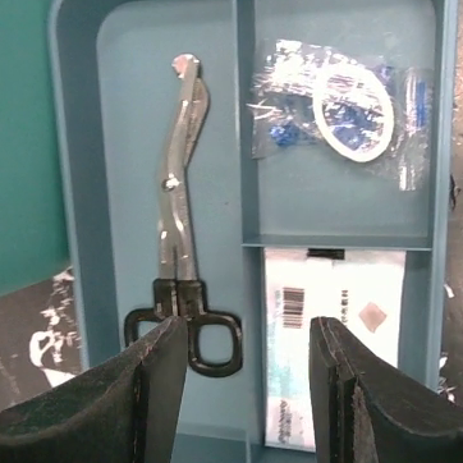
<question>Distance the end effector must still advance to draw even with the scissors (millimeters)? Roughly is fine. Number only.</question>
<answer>61</answer>
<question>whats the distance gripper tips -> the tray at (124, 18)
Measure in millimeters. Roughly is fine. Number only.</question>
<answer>154</answer>
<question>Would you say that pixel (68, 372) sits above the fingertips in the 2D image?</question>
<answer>no</answer>
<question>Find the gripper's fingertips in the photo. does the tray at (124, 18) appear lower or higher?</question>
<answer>higher</answer>
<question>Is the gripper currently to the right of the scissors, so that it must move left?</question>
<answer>yes</answer>
